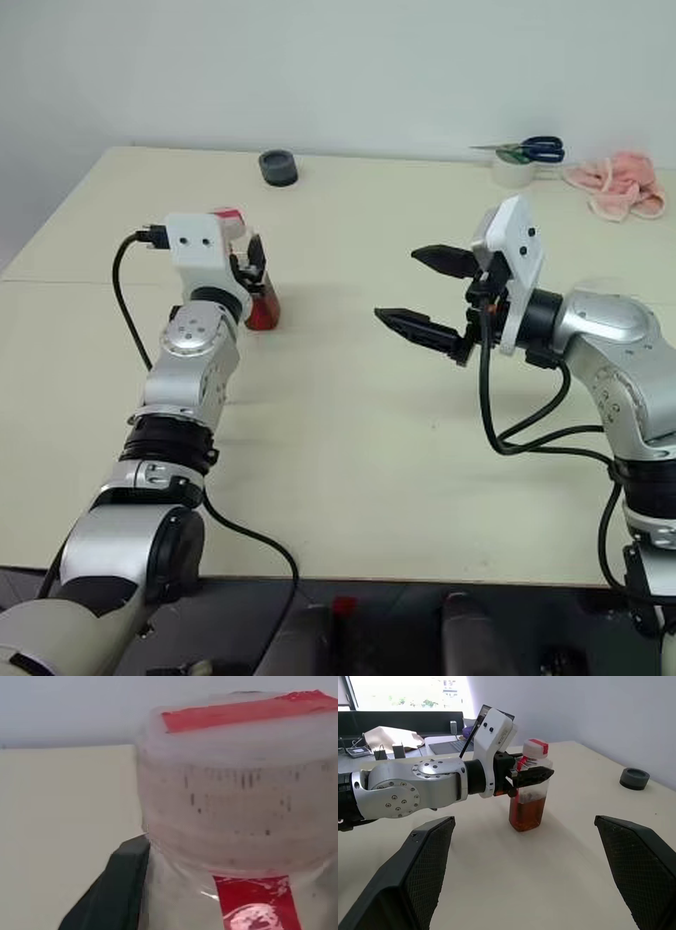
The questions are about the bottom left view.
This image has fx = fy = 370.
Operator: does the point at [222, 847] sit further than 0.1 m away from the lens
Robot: no
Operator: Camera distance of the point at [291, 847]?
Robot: 6.0 cm, roughly.
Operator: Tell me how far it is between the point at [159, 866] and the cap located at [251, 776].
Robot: The distance is about 2.9 cm.
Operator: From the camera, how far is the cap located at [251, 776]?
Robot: It's about 5.5 cm away.
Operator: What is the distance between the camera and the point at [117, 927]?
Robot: Close to 6.2 cm.
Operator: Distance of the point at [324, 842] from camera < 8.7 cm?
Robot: yes
